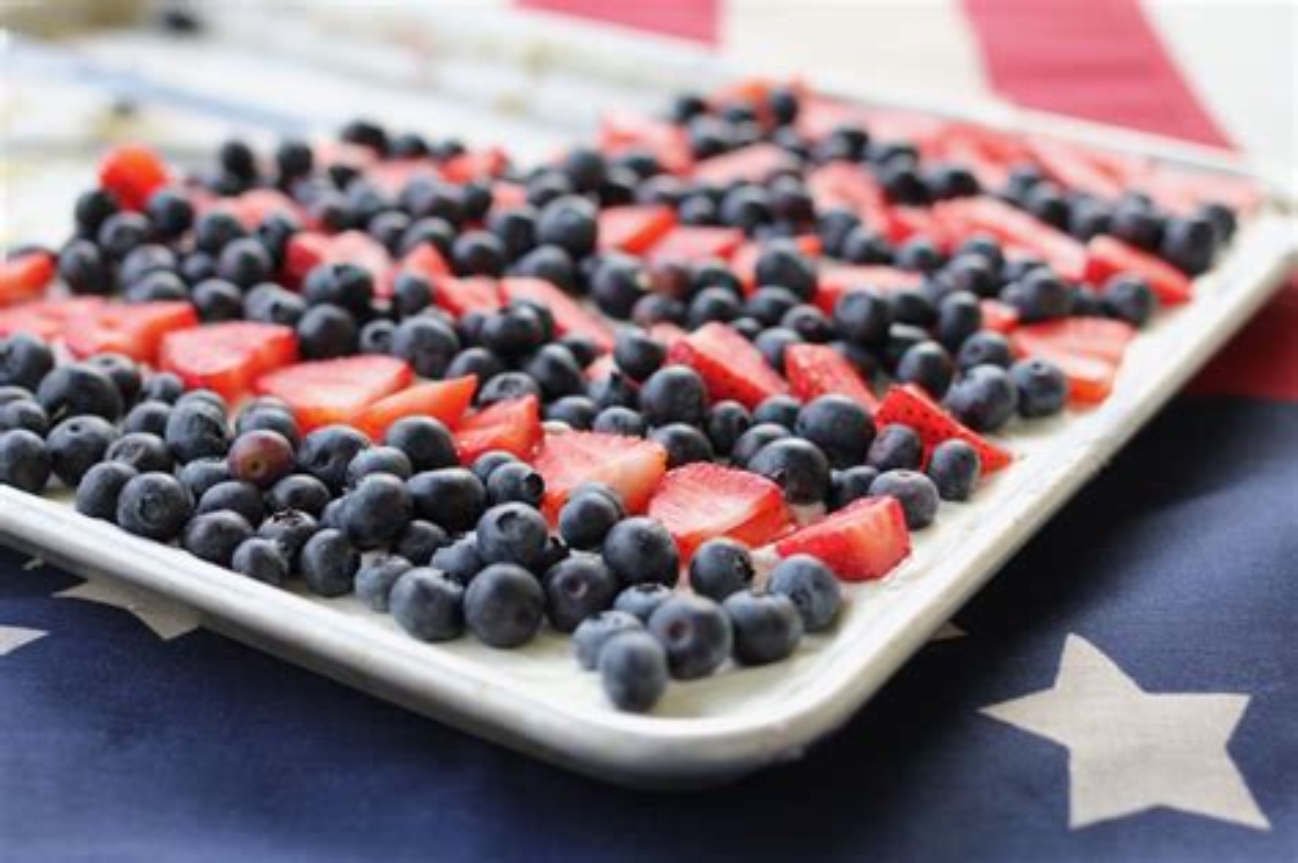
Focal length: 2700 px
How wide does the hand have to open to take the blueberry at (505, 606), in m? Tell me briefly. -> Measured across, the blueberry at (505, 606) comes to 0.013 m.
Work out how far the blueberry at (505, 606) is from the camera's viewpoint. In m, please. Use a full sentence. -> Along the camera's viewing axis, the blueberry at (505, 606) is 0.449 m out.
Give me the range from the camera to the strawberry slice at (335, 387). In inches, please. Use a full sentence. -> The range from the camera to the strawberry slice at (335, 387) is 21.5 in.
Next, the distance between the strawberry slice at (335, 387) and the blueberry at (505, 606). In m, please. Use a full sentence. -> The actual distance between the strawberry slice at (335, 387) and the blueberry at (505, 606) is close to 0.112 m.
